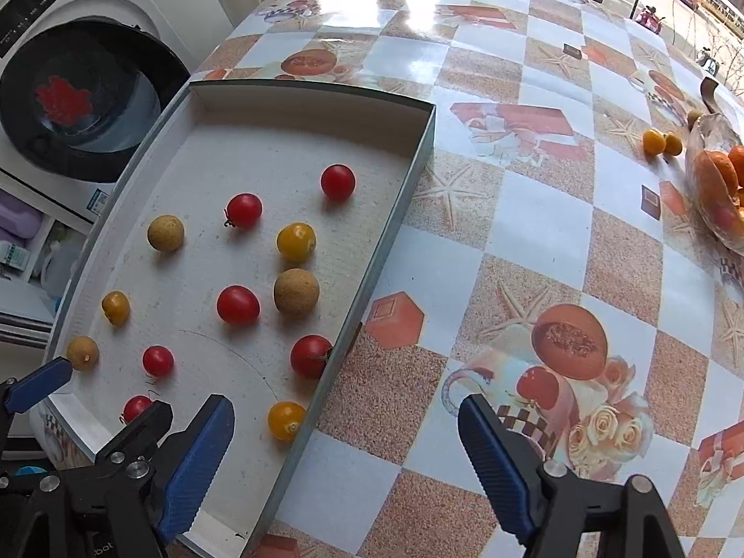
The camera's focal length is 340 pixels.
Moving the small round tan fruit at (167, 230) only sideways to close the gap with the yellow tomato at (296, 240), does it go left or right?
right

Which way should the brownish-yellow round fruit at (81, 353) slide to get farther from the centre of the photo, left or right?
left

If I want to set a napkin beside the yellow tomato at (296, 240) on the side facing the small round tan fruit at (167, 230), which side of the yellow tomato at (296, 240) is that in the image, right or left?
left

